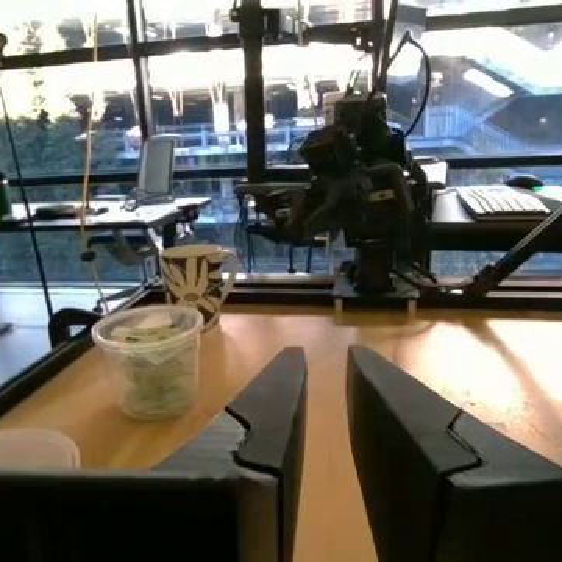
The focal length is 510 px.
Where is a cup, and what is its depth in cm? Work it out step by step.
Location: (195, 288)
Edge pixels: (159, 266), (227, 293)
Apparent size = sqrt((227 - 159)^2 + (293 - 266)^2) = 73 px
Actual size: about 10.1 cm
Distance = focal length * actual size / apparent size = 510 * 10.1 / 73 = 70.6 cm
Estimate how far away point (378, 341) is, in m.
0.635
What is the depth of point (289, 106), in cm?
291.7
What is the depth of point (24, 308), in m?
3.436
